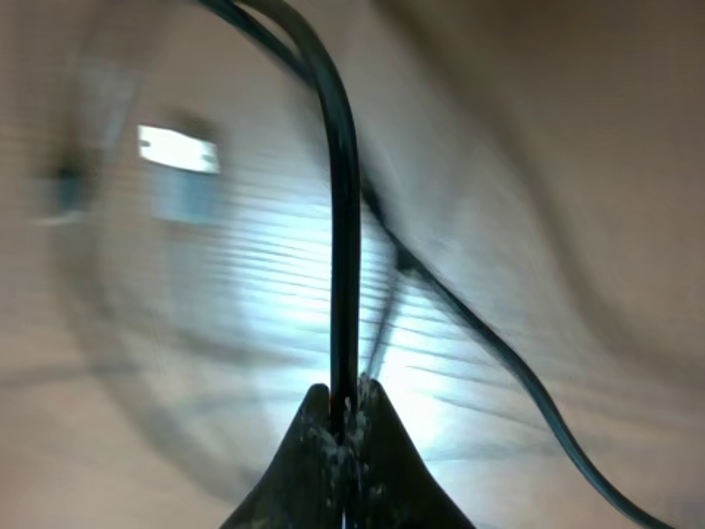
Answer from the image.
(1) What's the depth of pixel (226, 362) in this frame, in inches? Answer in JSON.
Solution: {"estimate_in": 8.3}
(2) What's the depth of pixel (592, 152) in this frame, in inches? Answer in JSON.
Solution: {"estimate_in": 6.0}
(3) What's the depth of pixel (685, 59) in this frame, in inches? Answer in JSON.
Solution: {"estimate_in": 5.5}
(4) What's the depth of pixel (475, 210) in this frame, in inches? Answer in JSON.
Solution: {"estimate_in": 6.5}
